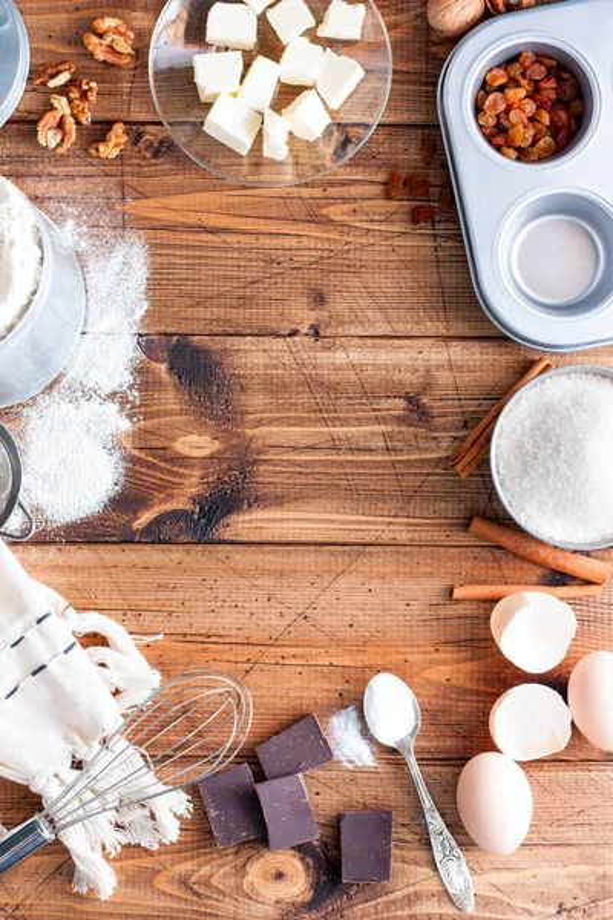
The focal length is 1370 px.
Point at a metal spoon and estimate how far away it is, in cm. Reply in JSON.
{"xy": [406, 747], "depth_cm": 75.4}
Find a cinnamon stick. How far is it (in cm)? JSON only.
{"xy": [521, 588], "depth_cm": 76.4}
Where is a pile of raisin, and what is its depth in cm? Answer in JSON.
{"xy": [529, 108], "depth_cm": 76.0}
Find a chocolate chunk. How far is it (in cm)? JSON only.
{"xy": [233, 805], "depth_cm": 75.2}
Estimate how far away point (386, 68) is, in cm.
77.2
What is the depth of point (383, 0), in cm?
78.4
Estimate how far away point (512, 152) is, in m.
0.76
